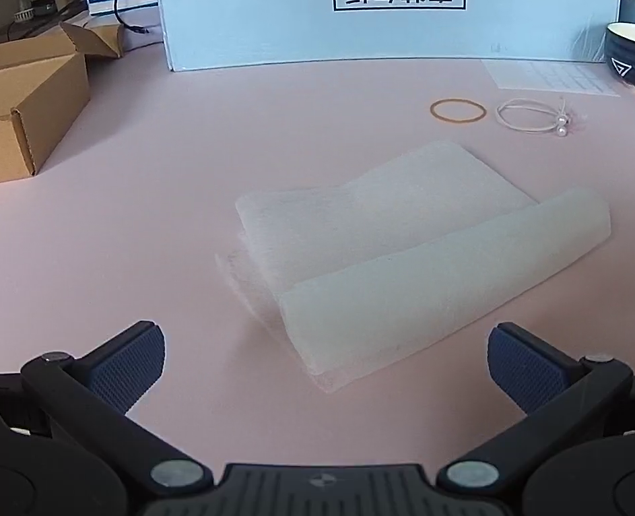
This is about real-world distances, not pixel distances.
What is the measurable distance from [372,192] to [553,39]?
330 millimetres

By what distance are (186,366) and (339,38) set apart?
38.0cm

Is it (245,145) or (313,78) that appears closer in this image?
(245,145)

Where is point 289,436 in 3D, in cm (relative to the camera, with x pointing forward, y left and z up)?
(16.0, 0.9, -5.9)

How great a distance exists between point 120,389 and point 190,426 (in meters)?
0.06

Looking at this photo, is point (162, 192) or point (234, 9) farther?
point (234, 9)

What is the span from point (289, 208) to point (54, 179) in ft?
0.57

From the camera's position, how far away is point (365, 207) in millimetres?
261

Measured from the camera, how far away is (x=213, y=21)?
44.7 centimetres

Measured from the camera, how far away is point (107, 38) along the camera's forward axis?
541 mm

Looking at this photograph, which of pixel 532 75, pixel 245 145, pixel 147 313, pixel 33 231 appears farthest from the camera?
pixel 532 75

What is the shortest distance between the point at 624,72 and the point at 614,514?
45.1 cm

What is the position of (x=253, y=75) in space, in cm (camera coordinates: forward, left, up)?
(45.1, 6.1, 17.0)

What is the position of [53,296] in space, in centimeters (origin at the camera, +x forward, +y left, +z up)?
(21.8, 12.6, -2.1)

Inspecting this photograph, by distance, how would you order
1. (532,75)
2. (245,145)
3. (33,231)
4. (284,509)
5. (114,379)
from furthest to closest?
1. (532,75)
2. (245,145)
3. (33,231)
4. (114,379)
5. (284,509)

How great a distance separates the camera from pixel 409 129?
1.094 feet

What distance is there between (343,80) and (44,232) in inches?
11.03

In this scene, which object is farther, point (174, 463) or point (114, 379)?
point (114, 379)

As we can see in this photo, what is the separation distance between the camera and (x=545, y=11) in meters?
0.42

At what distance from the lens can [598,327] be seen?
0.599ft

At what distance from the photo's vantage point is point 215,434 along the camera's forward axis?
16.1 cm

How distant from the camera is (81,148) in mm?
347

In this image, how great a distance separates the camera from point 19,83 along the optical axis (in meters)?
0.42
